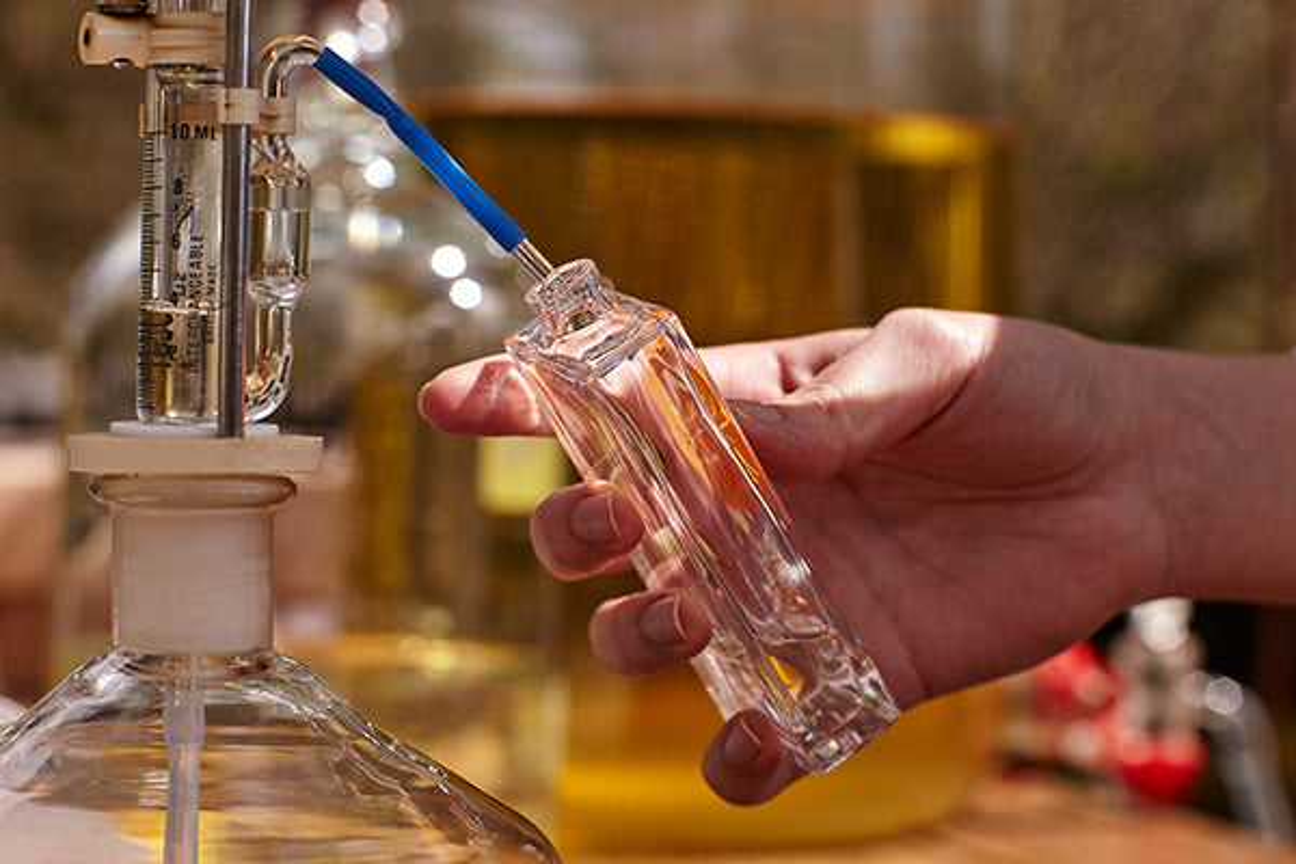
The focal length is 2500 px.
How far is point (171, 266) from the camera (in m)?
0.446
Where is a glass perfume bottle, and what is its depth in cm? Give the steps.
Pixel: (700, 508)
Edge pixels: (549, 275), (852, 750)
Size in the image = √((852 - 549)² + (750 - 275)²) = 563 px
Real size ≈ 10.8 cm
Depth = focal length × real size / size in the image = 2500 × 10.8 / 563 = 48.0 cm
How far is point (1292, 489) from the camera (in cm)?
66.3
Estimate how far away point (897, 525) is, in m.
0.627
